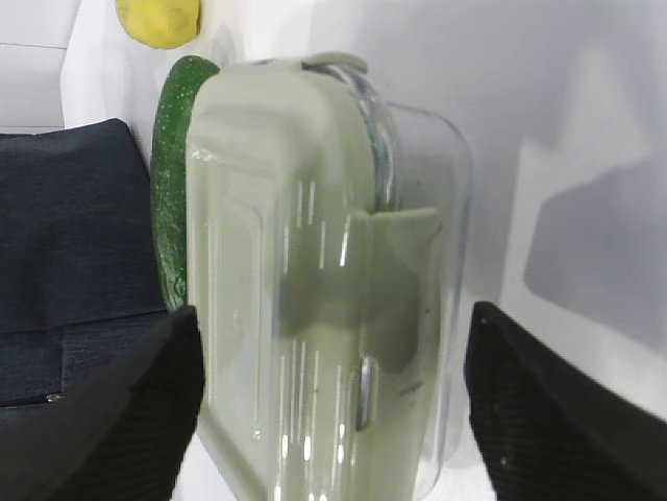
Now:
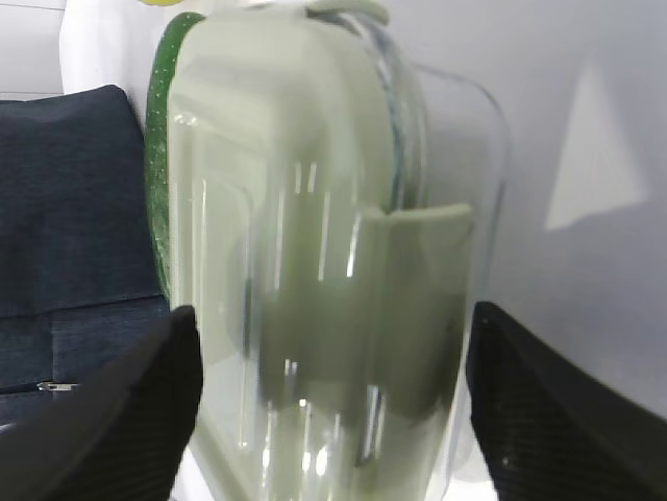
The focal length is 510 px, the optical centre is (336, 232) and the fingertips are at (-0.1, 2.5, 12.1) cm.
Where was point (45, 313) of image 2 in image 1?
[56, 328]
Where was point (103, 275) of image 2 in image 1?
[111, 292]
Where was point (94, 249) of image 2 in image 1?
[101, 269]
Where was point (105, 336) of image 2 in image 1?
[113, 349]
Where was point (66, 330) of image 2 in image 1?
[75, 344]
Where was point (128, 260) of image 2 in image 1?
[134, 278]
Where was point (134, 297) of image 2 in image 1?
[140, 313]
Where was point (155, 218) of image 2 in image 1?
[160, 237]
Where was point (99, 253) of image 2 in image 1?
[106, 272]
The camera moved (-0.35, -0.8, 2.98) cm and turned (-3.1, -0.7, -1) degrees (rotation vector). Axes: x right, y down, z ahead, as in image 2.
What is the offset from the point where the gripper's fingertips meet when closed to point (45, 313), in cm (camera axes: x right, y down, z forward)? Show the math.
In image 1: (56, 328)
Lens distortion: small
Without the rotation = (56, 328) rotated by (3.1, 0.7, 1) degrees = (65, 294)
Parallax in x = 65 - 45 = 20 px
Pixels from centre = 65 - 336 = -271 px
Depth = (focal length × move right - pixels from centre × move ahead) / parallax = (510 × (-0.35) - (-271) × 2.98) / 20 = (-178.5 - (-807.58)) / 20 = 629.08 / 20 = 31.5 cm
Right of the camera ≈ -17.7 cm
Down from the camera ≈ 5.0 cm
From the fingertips = (right, down, depth) - fingertips = (-17.7, 5.0, 31.5) - (-0.1, 2.5, 12.1) = (-17.6, 2.5, 19.4) cm
Between the fingers? no
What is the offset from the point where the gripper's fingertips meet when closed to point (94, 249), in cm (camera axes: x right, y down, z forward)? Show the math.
In image 1: (101, 269)
Lens distortion: small
Without the rotation = (101, 269) rotated by (3.1, 0.7, 1) degrees = (109, 237)
Parallax in x = 109 - 94 = 15 px
Pixels from centre = 109 - 336 = -227 px
Depth = (focal length × move right - pixels from centre × move ahead) / parallax = (510 × (-0.35) - (-227) × 2.98) / 15 = (-178.5 - (-676.46)) / 15 = 497.96 / 15 = 33.2 cm
Right of the camera ≈ -15.6 cm
Down from the camera ≈ 1.1 cm
From the fingertips = (right, down, depth) - fingertips = (-15.6, 1.1, 33.2) - (-0.1, 2.5, 12.1) = (-15.5, -1.4, 21.1) cm
Between the fingers? no
